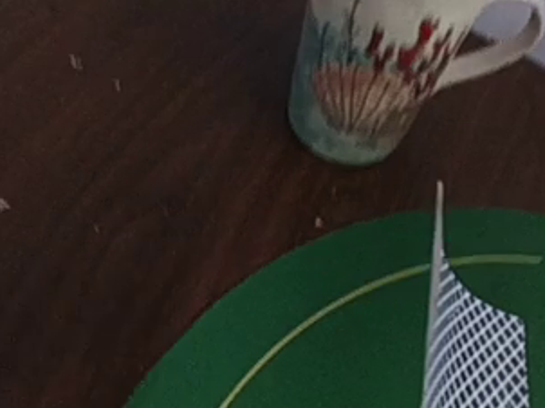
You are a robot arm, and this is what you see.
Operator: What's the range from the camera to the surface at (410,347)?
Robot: 11.5 inches
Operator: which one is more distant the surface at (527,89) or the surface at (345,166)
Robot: the surface at (527,89)
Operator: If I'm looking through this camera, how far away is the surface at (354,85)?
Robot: 12.0 inches
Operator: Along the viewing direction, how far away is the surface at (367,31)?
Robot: 10.8 inches
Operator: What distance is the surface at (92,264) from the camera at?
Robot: 11.6 inches
